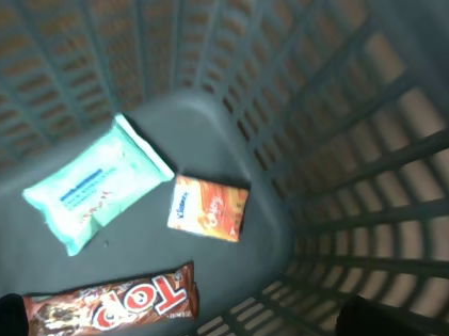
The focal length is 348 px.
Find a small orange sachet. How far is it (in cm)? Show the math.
Pixel: (208, 208)
Edges: (173, 200), (243, 213)
Apparent span = sqrt((243 - 173)**2 + (213 - 200)**2) = 71 px
Real span ~ 7.2 cm
Distance from the camera = focal length * real span / apparent span = 348 * 7.2 / 71 = 35.3 cm
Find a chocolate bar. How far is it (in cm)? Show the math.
Pixel: (115, 305)
Edges: (104, 283), (113, 329)
Apparent span = sqrt((113 - 104)**2 + (329 - 283)**2) = 47 px
Real span ~ 4.4 cm
Distance from the camera = focal length * real span / apparent span = 348 * 4.4 / 47 = 32.6 cm
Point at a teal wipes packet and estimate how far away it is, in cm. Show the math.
Pixel: (97, 184)
Edges: (46, 224), (148, 143)
Apparent span = sqrt((148 - 46)**2 + (224 - 143)**2) = 130 px
Real span ~ 12.9 cm
Distance from the camera = focal length * real span / apparent span = 348 * 12.9 / 130 = 34.5 cm
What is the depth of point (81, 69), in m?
0.268
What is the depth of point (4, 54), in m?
0.212
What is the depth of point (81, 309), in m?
0.327
